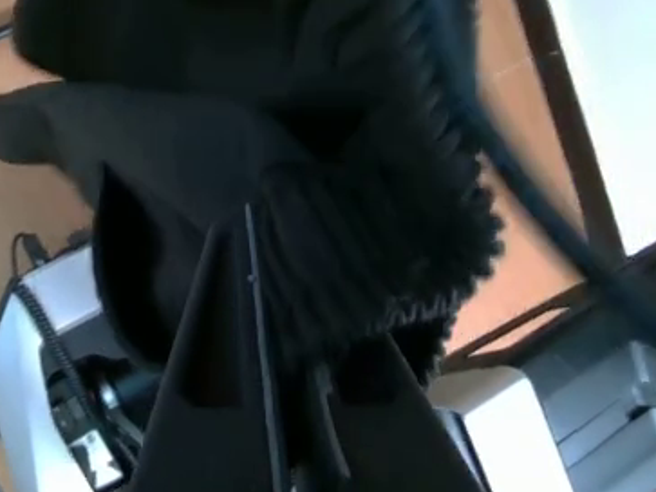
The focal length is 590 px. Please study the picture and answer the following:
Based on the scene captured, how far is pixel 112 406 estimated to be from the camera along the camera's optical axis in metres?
0.908

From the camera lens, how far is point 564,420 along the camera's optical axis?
39.6cm

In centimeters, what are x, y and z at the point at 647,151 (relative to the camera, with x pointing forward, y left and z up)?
(143.9, -69.9, 21.0)

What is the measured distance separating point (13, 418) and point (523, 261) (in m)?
1.243

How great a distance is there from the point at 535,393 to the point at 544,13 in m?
1.294

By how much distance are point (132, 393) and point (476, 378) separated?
0.688 metres

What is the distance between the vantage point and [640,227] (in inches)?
61.26

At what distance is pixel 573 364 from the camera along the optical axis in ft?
1.307

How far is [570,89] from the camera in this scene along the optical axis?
150.7 cm

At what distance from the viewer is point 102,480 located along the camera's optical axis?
2.858 ft

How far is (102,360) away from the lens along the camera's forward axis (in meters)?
0.884

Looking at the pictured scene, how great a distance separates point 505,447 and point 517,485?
0.089 ft

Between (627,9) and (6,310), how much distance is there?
131.8 centimetres

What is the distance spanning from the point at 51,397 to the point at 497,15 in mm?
1298

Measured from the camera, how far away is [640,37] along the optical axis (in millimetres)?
1322

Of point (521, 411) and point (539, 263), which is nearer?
point (521, 411)

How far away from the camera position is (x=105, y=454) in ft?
2.942

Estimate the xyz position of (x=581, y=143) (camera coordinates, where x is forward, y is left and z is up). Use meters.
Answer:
(1.557, -0.607, 0.248)

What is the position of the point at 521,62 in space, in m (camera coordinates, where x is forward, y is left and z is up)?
(1.531, -0.461, 0.446)
